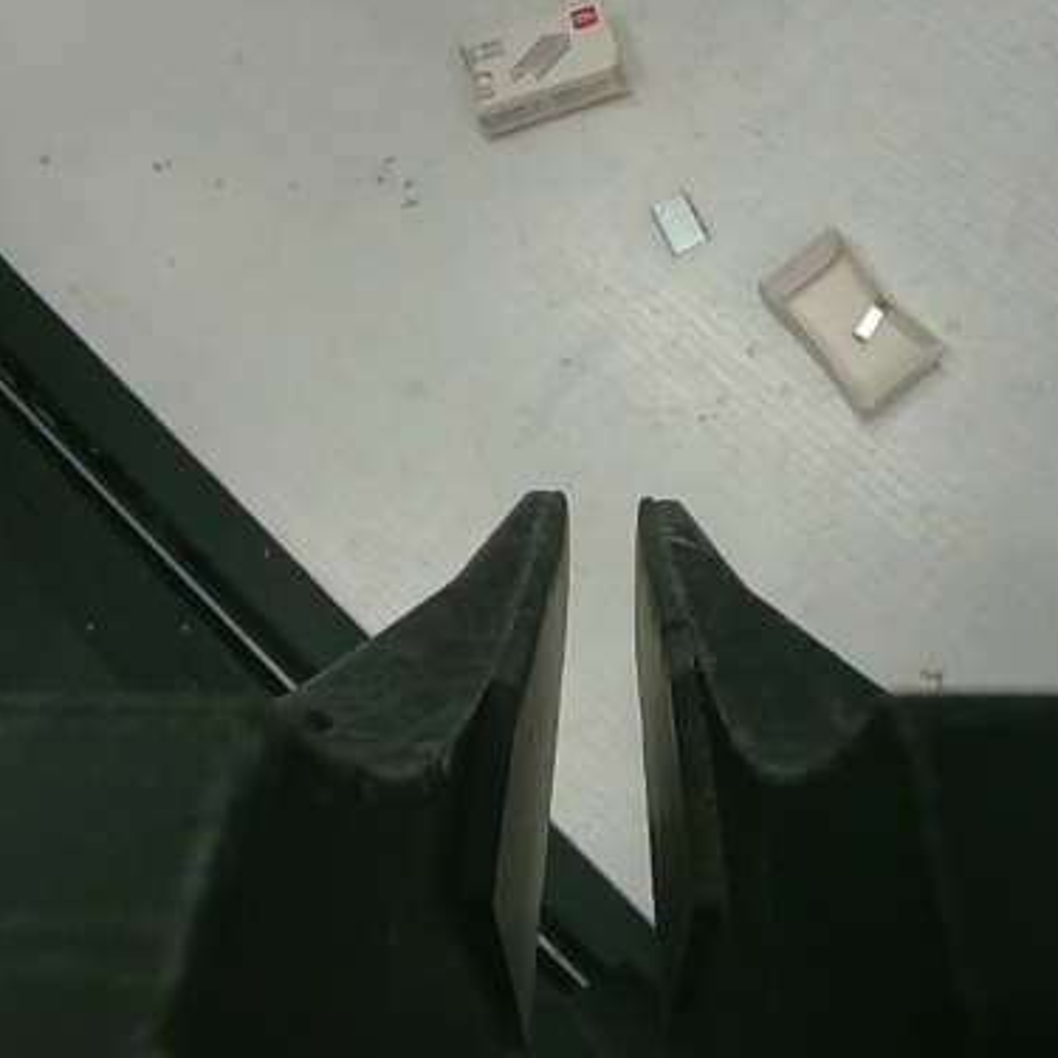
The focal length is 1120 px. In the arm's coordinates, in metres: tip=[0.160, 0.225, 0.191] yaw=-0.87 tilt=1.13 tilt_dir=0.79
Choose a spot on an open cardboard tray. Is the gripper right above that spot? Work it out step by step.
Open cardboard tray: pixel (853, 323)
Going straight down, the gripper lands at: (733, 602)
Gap right in the image ≈ 0.040 m
Gap up in the image ≈ 0.085 m
Image right, in the arm's axes = (cos(yaw), sin(yaw)) = (cos(-0.87), sin(-0.87)) = (0.645, -0.764)
Image up, in the arm's axes = (-sin(yaw), cos(yaw)) = (0.764, 0.645)
Move = gap right × image right + gap up × image up = 0.040 × (0.645, -0.764) + 0.085 × (0.764, 0.645) = (0.091, 0.024) m
Target = tip + move = (0.160, 0.225) + (0.091, 0.024) = (0.251, 0.249) m
Distance to move = √(0.091² + 0.024²) = 0.094 m
Lined up (within 0.02 m)? 0.094 ≥ 0.02, so no
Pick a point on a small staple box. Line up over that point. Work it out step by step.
Small staple box: pixel (545, 74)
Going straight down, the gripper lands at: (733, 602)
Gap right in the image ≈ -0.056 m
Gap up in the image ≈ 0.171 m
Image right, in the arm's axes = (cos(yaw), sin(yaw)) = (cos(-0.87), sin(-0.87)) = (0.645, -0.764)
Image up, in the arm's axes = (-sin(yaw), cos(yaw)) = (0.764, 0.645)
Move = gap right × image right + gap up × image up = -0.056 × (0.645, -0.764) + 0.171 × (0.764, 0.645) = (0.095, 0.153) m
Target = tip + move = (0.160, 0.225) + (0.095, 0.153) = (0.255, 0.378) m
Distance to move = √(0.095² + 0.153²) = 0.180 m
Lined up already (within 0.02 m)? 0.180 ≥ 0.02, so no
